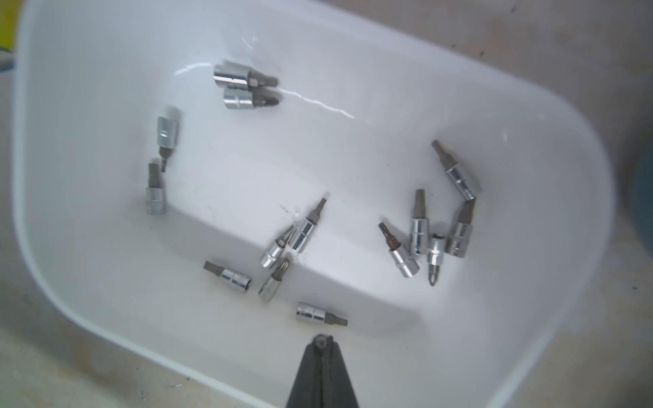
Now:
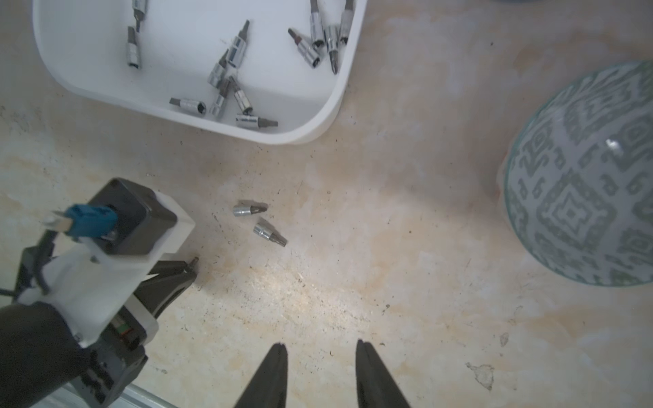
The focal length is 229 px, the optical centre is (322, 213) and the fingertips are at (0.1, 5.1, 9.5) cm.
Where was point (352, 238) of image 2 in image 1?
out of view
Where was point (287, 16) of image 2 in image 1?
[379, 201]
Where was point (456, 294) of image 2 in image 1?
out of view
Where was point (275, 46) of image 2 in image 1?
[359, 234]
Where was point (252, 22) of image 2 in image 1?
[328, 197]
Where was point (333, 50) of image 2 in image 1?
[436, 264]
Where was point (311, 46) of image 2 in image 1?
[410, 257]
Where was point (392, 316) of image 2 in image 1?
out of view
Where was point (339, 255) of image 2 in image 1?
out of view
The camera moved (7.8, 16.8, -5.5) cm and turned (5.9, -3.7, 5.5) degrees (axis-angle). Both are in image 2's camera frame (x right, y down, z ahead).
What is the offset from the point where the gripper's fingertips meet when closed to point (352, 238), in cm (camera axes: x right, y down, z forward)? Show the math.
In image 1: out of view, so can't triangulate
Depth by eye: about 21.6 cm
Right of the camera: about 2.9 cm
Down from the camera: about 2.2 cm
Offset = (right, down, depth) - fingertips = (2.9, 2.2, 21.6) - (0.1, 5.1, 9.5) = (2.8, -2.9, 12.1) cm
Between the fingers? no
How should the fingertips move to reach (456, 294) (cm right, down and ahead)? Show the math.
In image 1: out of view, so can't triangulate
Depth by eye: about 20.4 cm
Right of the camera: about 12.0 cm
Down from the camera: about 6.7 cm
Offset = (right, down, depth) - fingertips = (12.0, 6.7, 20.4) - (0.1, 5.1, 9.5) = (11.9, 1.6, 10.9) cm
Between the fingers? no
